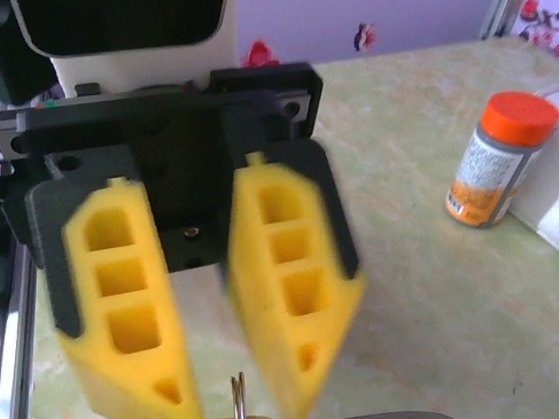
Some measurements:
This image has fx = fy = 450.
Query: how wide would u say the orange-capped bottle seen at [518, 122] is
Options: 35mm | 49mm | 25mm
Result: 49mm
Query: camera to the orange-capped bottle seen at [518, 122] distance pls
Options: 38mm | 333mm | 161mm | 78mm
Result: 333mm
